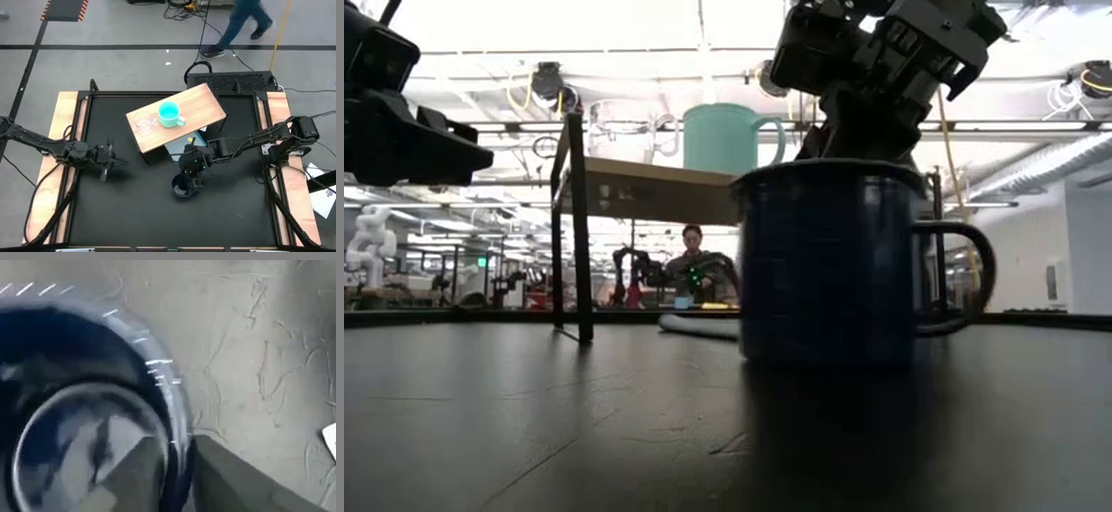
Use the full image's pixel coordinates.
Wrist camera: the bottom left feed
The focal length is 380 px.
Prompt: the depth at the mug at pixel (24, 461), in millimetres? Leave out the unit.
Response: 142

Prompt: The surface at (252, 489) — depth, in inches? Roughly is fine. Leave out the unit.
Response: 3

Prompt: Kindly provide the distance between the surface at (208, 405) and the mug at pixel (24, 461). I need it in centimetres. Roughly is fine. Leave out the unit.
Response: 10

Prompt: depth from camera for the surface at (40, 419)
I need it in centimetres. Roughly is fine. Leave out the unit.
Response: 15

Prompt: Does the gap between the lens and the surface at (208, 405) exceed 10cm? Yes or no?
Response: yes

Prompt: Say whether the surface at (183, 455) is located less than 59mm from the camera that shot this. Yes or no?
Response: no

